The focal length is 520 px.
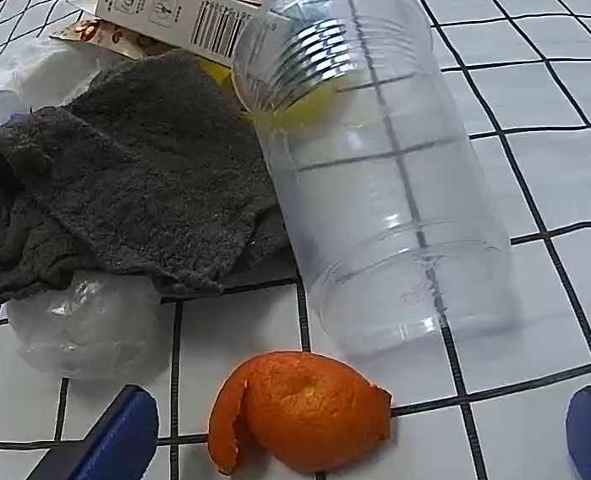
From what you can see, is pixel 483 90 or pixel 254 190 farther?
pixel 483 90

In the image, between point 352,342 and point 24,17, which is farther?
point 24,17

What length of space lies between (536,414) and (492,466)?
0.018 metres

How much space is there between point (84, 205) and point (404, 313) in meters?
0.091

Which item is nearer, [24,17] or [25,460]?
[25,460]

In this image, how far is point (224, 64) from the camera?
0.181m

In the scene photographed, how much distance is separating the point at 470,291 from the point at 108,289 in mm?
98

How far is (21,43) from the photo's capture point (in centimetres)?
34.8

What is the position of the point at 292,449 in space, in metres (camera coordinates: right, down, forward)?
(-0.002, 0.046, 0.109)

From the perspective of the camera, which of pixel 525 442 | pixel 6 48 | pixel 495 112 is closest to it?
pixel 525 442

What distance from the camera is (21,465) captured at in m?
0.130

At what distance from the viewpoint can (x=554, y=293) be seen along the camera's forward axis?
0.133 m

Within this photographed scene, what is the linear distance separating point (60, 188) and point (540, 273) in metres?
0.135

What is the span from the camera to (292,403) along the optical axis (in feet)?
0.355

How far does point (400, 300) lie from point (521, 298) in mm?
34

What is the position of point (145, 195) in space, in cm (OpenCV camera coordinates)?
(-4.0, -1.2, 13.6)

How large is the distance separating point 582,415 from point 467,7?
0.221 meters

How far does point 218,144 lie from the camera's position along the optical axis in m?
0.157

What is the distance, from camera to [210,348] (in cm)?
14.5

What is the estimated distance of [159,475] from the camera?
123mm

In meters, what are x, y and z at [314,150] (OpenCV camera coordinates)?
(0.005, -0.023, 0.135)

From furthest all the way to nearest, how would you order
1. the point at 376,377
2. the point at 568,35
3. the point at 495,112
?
the point at 568,35
the point at 495,112
the point at 376,377

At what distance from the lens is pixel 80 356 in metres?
0.128
